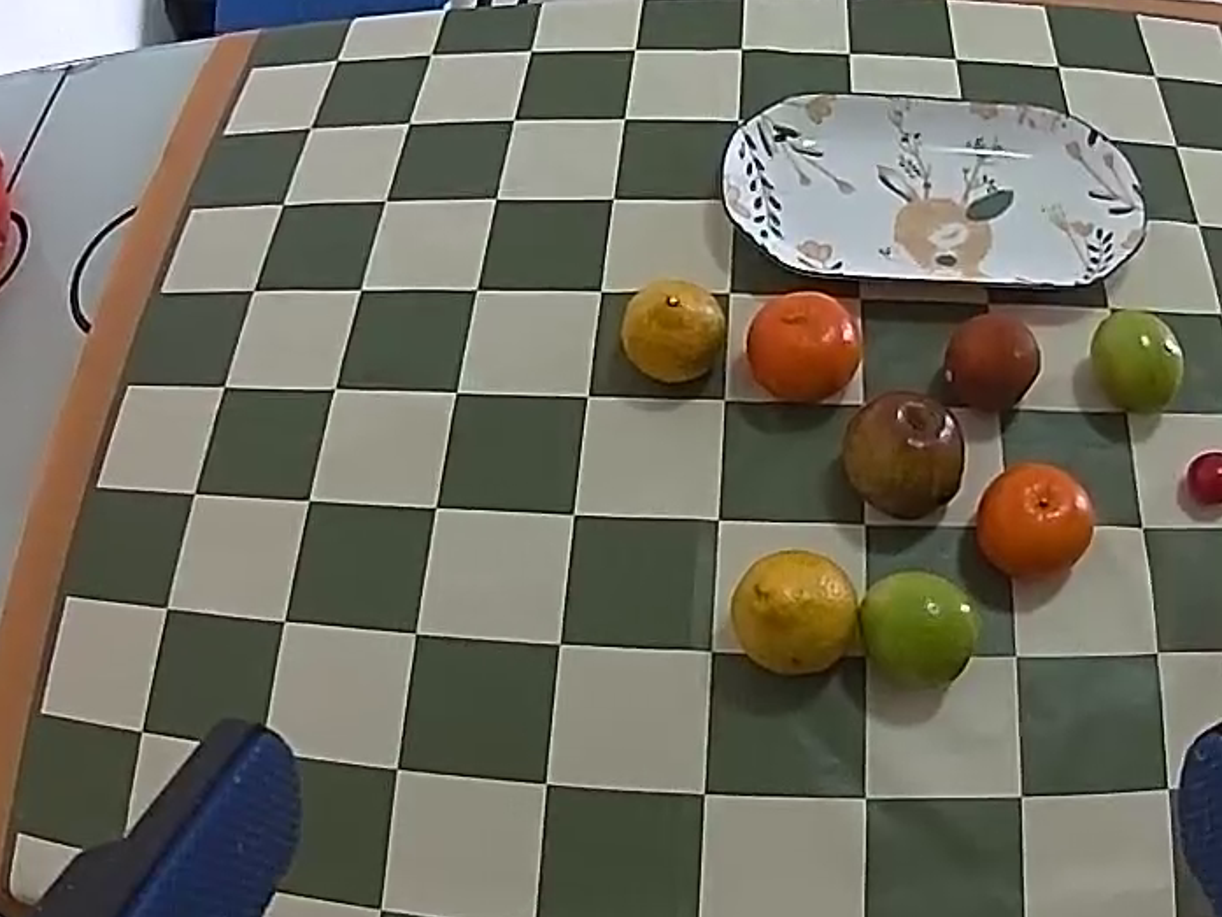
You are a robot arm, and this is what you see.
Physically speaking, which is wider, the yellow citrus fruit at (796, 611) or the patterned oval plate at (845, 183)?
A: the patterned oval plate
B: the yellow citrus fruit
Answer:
A
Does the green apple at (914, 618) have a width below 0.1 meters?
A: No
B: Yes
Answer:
B
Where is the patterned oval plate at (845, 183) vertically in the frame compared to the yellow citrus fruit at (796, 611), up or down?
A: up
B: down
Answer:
A
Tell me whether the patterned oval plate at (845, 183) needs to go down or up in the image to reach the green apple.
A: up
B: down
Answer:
B
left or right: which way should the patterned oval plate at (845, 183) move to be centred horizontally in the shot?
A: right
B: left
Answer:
B
